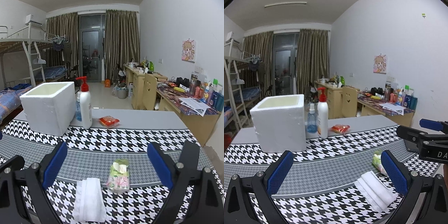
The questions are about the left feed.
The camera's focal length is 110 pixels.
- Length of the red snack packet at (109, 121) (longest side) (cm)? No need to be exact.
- 8 centimeters
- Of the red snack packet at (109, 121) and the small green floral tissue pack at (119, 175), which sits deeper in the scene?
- The red snack packet
